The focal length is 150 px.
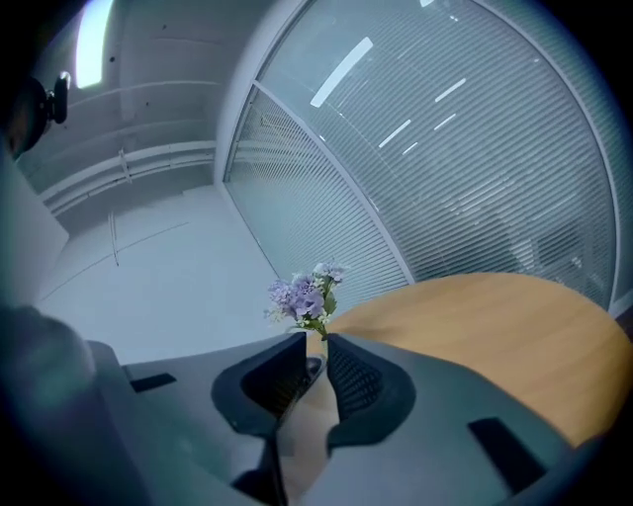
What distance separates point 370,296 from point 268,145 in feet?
3.754

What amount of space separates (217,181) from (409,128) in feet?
5.921

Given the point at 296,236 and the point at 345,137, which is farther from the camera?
the point at 296,236

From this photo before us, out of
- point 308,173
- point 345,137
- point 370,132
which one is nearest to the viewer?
point 370,132

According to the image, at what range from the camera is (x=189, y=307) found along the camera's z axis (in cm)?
94.0

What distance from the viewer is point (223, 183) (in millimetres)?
1335

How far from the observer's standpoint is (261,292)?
1251 mm

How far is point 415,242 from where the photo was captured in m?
0.556

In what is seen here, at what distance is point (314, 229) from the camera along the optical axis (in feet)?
2.872

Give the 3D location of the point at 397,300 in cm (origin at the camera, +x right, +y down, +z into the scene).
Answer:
(30.8, 18.2, 51.2)

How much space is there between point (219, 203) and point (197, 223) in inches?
13.09

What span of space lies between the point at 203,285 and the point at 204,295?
0.091 meters

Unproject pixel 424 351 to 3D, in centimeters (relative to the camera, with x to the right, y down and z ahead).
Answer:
(24.1, 21.8, 25.1)

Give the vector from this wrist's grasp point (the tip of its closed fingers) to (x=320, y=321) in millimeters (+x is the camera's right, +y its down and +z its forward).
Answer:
(17, 84, 176)

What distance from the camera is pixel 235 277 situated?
3.941ft

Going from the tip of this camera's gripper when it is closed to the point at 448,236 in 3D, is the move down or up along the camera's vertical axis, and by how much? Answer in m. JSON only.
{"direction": "up", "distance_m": 0.116}

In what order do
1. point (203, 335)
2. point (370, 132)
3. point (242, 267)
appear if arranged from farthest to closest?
point (242, 267) → point (203, 335) → point (370, 132)

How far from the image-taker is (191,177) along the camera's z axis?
134.4cm

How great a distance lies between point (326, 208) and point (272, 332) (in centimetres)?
108.9

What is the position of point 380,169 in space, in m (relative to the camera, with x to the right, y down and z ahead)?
(0.263, -0.342, 0.536)

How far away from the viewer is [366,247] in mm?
710

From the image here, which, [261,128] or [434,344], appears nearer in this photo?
[434,344]

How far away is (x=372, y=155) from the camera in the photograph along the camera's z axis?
0.530 m

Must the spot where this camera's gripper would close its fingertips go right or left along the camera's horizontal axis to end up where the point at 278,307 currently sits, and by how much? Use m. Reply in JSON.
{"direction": "left", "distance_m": 0.059}

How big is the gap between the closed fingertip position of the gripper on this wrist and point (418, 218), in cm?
61.2

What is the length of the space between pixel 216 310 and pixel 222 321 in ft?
0.328
